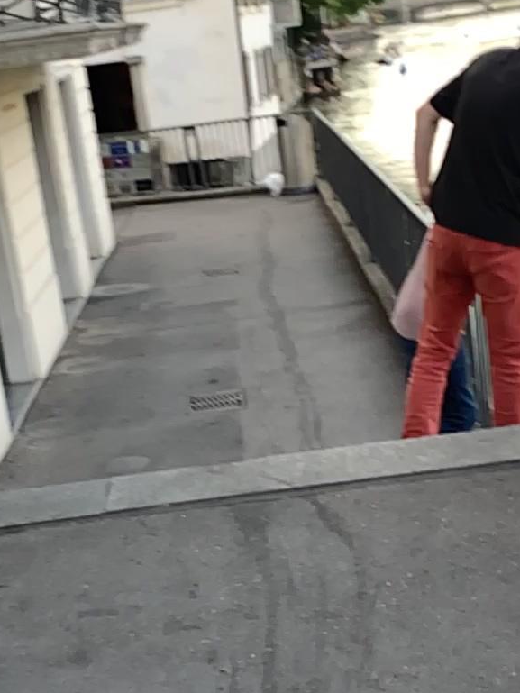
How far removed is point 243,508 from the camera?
4031 mm

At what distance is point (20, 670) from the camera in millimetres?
3203

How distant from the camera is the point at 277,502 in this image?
404cm

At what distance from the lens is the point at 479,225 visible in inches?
196

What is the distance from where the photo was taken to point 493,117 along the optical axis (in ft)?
16.2

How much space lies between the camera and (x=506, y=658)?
9.83ft

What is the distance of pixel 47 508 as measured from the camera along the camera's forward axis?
4.18 m

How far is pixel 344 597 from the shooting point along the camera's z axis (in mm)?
3376

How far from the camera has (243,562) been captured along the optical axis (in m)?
3.65
